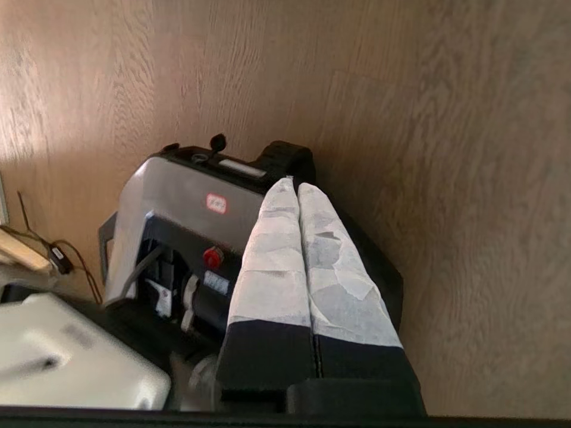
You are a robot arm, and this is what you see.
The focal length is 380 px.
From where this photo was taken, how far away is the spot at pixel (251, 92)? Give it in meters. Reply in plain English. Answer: It's roughly 0.712 meters from the lens.
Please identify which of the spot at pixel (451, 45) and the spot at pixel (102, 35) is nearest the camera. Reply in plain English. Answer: It's the spot at pixel (451, 45).
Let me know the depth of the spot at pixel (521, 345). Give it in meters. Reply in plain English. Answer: Somewhere near 0.630 meters.
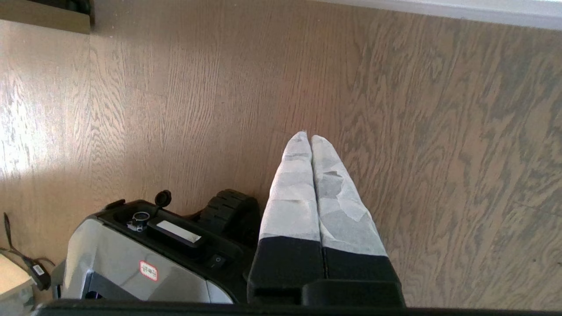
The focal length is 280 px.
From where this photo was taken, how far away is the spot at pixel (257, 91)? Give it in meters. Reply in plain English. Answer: It's roughly 0.527 meters from the lens.
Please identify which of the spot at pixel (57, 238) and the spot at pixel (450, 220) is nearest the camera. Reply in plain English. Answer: It's the spot at pixel (450, 220).
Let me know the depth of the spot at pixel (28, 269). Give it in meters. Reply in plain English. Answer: Somewhere near 1.041 meters.
